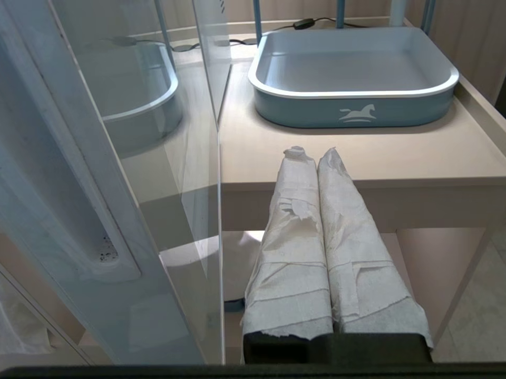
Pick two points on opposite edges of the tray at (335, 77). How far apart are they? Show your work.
Actual span ≈ 33.4 cm
Opposite edges: (249, 79), (458, 75)
Apparent span = √((458 - 249)² + (79 - 75)²) = 209 px
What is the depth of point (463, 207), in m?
0.48
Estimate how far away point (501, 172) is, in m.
0.45
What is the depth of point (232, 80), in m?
0.69
